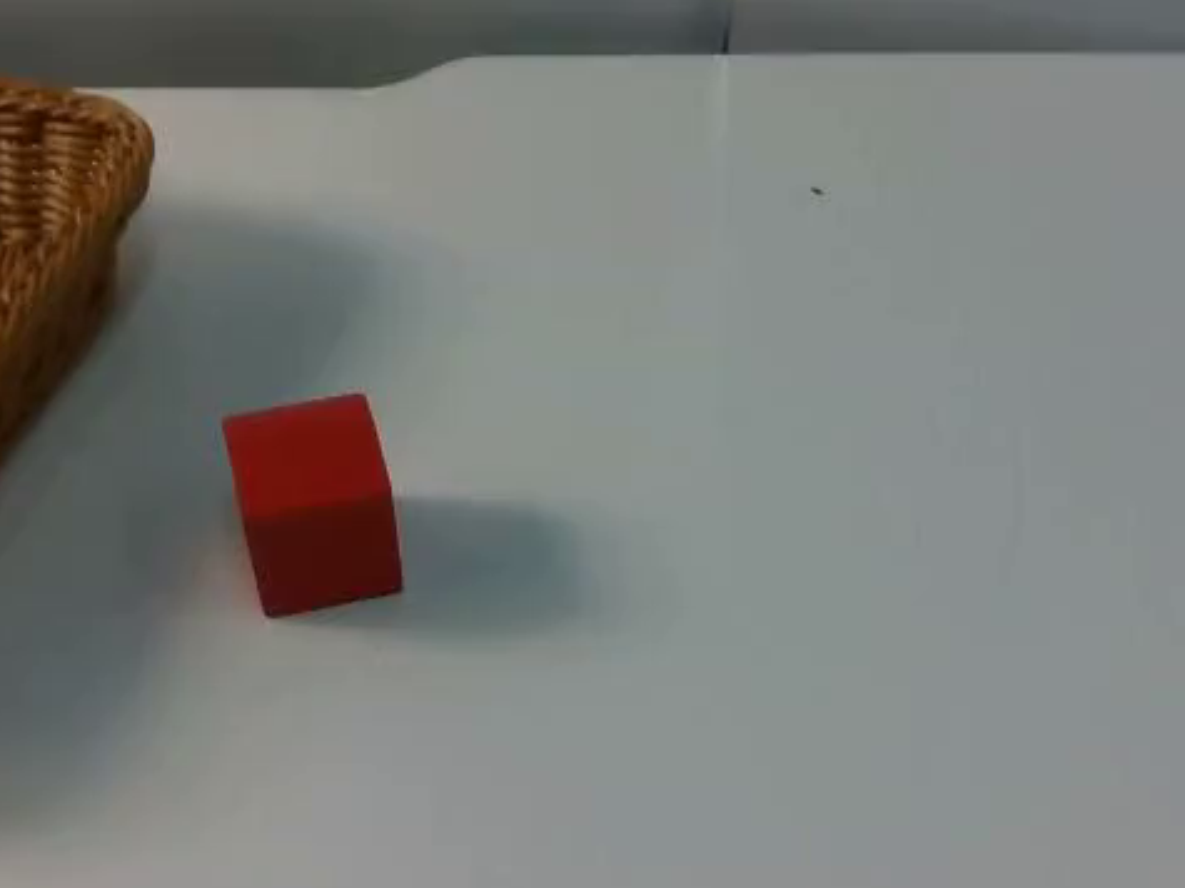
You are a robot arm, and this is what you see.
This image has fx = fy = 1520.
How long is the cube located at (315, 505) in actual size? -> Approximately 6.8 centimeters.
